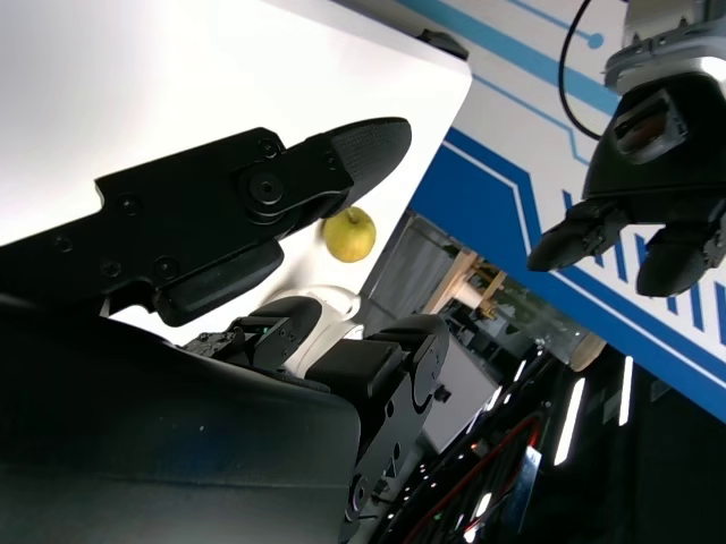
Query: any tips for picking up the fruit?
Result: Use a light, even grip so it doesn't bruise or roll away.
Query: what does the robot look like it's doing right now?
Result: gripping a white object
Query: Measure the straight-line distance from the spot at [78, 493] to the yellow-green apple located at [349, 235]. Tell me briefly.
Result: Around 1.4 ft.
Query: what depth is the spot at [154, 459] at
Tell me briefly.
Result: 0.2 ft.
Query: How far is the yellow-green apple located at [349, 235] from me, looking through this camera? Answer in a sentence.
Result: I'd estimate 1.6 ft.
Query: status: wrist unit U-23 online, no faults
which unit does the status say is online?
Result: U-23
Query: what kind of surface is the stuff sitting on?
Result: a plain white tabletop
